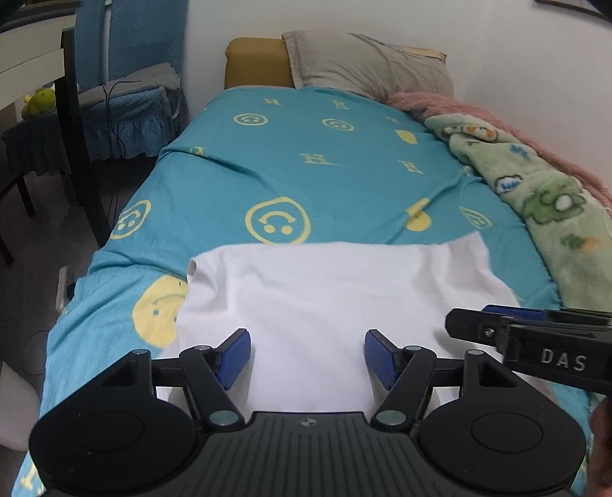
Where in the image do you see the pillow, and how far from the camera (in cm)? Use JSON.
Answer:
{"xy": [367, 65], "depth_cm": 81.1}

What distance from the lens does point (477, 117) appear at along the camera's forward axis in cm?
63.6

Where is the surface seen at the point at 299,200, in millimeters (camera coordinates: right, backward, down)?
(-13, -350, -82)

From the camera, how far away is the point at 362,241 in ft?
1.030

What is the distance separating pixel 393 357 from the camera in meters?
0.107

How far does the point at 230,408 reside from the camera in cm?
6.4

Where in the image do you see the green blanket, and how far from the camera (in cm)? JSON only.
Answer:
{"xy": [536, 191], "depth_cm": 45.6}

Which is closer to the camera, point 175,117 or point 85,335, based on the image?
point 85,335

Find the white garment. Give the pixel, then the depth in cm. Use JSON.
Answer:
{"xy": [314, 298], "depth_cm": 20.6}

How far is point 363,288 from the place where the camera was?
22.1 centimetres

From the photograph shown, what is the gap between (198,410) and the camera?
0.063 m

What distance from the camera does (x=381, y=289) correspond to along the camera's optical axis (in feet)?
0.732

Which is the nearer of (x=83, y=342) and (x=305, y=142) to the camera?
(x=83, y=342)

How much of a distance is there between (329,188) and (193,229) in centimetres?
19.5

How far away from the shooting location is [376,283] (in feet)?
0.746

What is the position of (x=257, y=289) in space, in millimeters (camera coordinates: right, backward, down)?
(-38, -204, 17)

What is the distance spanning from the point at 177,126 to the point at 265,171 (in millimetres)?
765

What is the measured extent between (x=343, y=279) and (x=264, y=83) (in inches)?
37.86

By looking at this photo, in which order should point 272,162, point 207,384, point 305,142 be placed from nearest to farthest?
point 207,384 < point 272,162 < point 305,142

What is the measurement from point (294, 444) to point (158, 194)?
1.245ft
